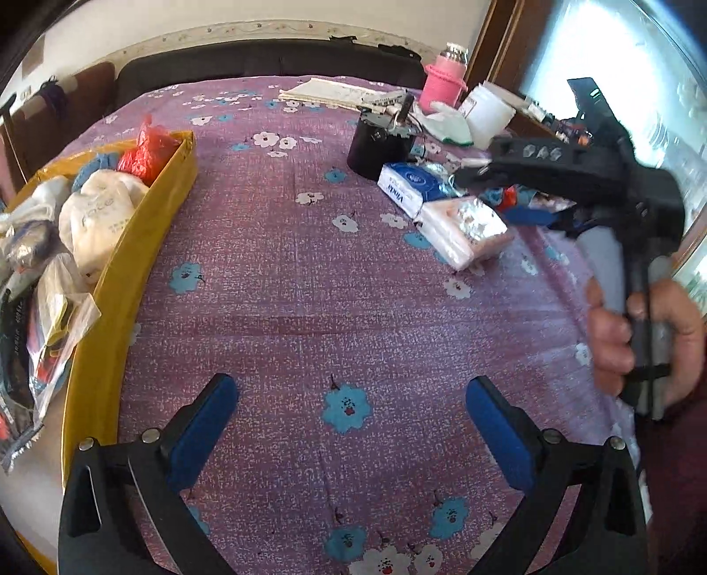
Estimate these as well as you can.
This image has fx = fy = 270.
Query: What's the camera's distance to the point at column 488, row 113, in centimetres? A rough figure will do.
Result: About 33 centimetres.
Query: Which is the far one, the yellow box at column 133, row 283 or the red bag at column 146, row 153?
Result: The red bag.
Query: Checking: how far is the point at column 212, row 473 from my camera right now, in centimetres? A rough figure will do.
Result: About 9 centimetres.
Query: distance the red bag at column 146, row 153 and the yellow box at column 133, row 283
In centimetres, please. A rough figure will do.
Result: About 11 centimetres.
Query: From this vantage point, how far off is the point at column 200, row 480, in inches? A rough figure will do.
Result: About 3 inches.
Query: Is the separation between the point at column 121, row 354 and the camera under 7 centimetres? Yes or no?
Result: No.
